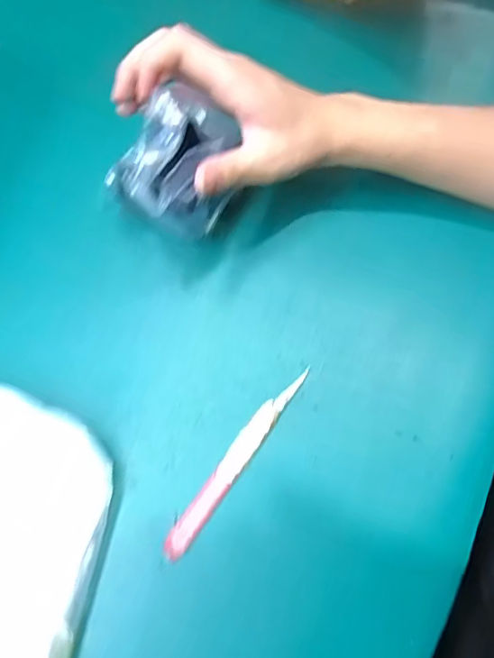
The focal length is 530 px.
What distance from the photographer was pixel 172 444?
35.7 centimetres

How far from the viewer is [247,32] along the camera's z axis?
0.471m

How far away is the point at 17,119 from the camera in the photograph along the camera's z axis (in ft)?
1.585

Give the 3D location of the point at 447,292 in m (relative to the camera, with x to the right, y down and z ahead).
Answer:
(0.150, -0.027, 0.396)

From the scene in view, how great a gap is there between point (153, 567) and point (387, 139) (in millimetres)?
318

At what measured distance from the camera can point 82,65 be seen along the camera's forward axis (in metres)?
0.488

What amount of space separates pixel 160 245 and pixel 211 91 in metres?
0.118

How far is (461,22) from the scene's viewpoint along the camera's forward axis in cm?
45.1

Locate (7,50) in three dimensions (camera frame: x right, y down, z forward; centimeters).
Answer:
(-21.6, -25.2, 47.7)

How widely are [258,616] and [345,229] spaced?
276mm

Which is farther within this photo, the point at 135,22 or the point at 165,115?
the point at 135,22

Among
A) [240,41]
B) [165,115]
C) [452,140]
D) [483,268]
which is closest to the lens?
[165,115]

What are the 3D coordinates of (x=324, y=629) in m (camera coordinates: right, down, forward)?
(0.048, 0.188, 0.330)

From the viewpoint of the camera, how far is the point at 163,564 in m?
0.336

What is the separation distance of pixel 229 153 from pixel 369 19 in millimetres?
223

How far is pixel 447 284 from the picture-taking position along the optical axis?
397 mm

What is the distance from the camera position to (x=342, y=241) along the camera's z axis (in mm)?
403

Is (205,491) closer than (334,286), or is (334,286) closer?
(205,491)

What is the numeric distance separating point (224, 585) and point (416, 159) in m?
0.310

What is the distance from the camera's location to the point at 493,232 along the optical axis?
399mm

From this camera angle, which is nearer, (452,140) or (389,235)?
(452,140)

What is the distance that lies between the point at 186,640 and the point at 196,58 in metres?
0.348

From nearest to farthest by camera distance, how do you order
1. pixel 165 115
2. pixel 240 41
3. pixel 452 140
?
pixel 165 115
pixel 452 140
pixel 240 41
